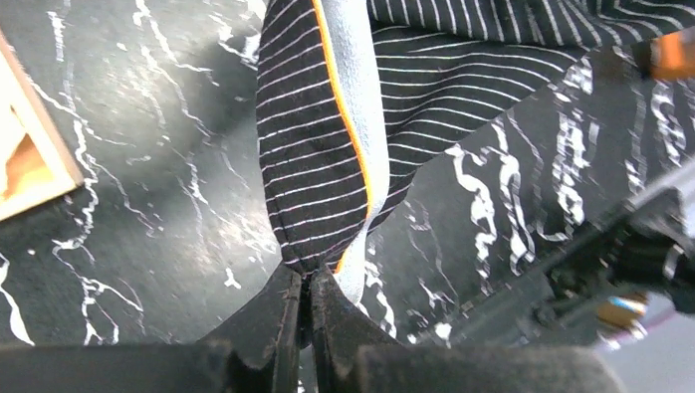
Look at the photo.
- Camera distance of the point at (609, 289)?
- 0.470 metres from the camera.
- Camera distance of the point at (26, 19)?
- 0.229 metres from the camera.
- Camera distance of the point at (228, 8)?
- 0.278 metres from the camera.
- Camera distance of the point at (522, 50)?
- 0.150 metres from the camera.
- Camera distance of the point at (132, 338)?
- 0.272 metres from the camera.
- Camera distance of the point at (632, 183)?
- 0.481 metres from the camera.
